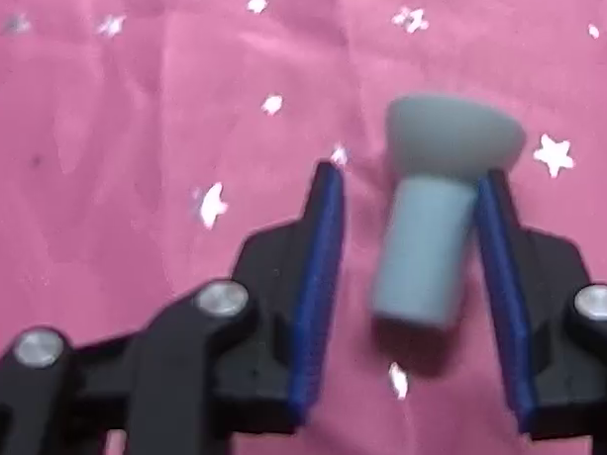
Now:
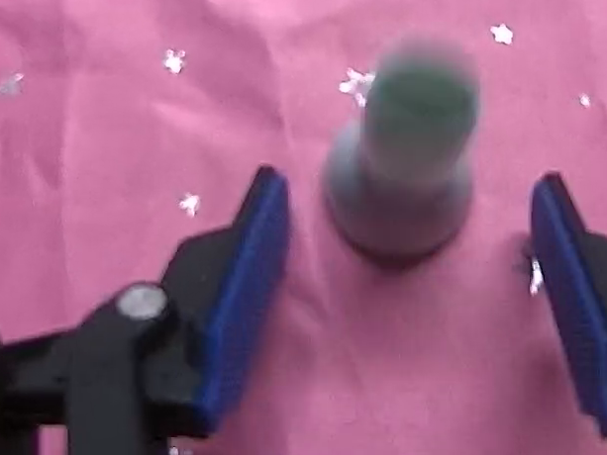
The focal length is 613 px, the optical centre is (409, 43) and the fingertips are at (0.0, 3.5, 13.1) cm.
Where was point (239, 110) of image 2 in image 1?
[311, 35]
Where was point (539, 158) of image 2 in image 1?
[556, 73]
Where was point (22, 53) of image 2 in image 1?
[123, 1]
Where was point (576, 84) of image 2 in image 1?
[587, 19]
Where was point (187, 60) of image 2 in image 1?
[268, 1]
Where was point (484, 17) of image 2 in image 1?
out of view
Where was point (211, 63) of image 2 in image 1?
[288, 3]
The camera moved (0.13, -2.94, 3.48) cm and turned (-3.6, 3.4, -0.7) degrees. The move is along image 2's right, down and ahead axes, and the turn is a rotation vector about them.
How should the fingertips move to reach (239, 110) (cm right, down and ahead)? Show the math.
In image 1: (311, 35)
Lens distortion: small
Corrected for the turn = (311, 35) rotated by (3.6, -3.4, 0.7) degrees = (273, -5)
Shift in y = -5 - 110 = -115 px
Pixels from centre = -5 - 43 = -48 px
Depth = (focal length * move down - pixels from centre * move ahead) / shift = (613 * (-2.94) - (-48) * 3.48) / (-115) = (-1802.22 - (-167.04)) / (-115) = -1635.18 / (-115) = 14.2 cm
Right of the camera ~ -4.1 cm
Down from the camera ~ 1.6 cm
Offset = (right, down, depth) - fingertips = (-4.1, 1.6, 14.2) - (0.0, 3.5, 13.1) = (-4.1, -1.9, 1.1) cm
If I closed now, would that point be between the fingertips? no
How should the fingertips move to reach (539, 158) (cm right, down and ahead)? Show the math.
In image 1: (556, 73)
Lens distortion: small
Corrected for the turn = (556, 73) rotated by (3.6, -3.4, 0.7) degrees = (518, 36)
Shift in y = 36 - 158 = -122 px
Pixels from centre = 36 - 43 = -7 px
Depth = (focal length * move down - pixels from centre * move ahead) / shift = (613 * (-2.94) - (-7) * 3.48) / (-122) = (-1802.22 - (-24.36)) / (-122) = -1777.86 / (-122) = 14.6 cm
Right of the camera = (x - centre x) * depth / focal length = (539 - 409) * 14.6 / 613 = 3.1 cm
Down from the camera = (y - centre y) * depth / focal length = (158 - 43) * 14.6 / 613 = 2.7 cm
Offset = (right, down, depth) - fingertips = (3.1, 2.7, 14.6) - (0.0, 3.5, 13.1) = (3.1, -0.8, 1.5) cm
If I closed now, would that point be between the fingertips? no
